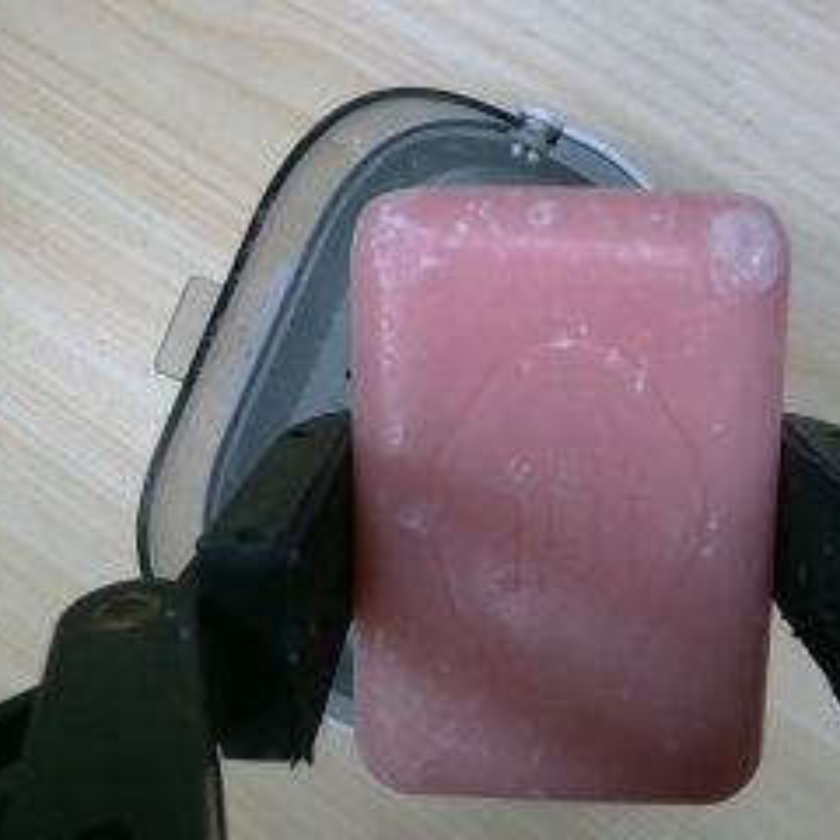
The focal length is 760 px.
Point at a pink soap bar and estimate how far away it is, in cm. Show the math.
Pixel: (572, 309)
Opposite edges: (568, 190), (568, 796)
Apparent span = 796 − 190 = 606 px
True span ≈ 7.1 cm
Depth = focal length × true span / apparent span = 760 × 7.1 / 606 = 8.9 cm
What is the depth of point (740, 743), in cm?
9.0
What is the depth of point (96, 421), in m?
0.215
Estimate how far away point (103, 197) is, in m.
0.210
